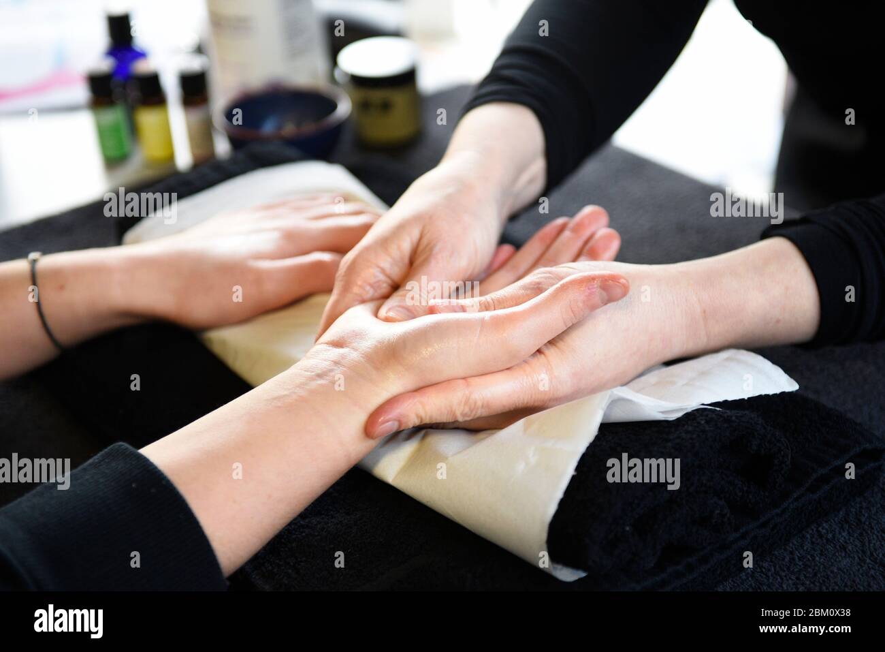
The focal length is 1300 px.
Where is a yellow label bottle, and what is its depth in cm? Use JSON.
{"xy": [151, 115], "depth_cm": 101.9}
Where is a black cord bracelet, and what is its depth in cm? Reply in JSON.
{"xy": [36, 298], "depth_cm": 77.0}
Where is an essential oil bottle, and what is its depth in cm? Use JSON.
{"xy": [197, 107], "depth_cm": 100.7}
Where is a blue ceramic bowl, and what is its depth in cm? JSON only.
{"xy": [286, 118], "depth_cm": 102.2}
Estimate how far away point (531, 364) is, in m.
0.678
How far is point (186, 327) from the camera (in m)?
0.782
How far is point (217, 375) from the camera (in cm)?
75.1
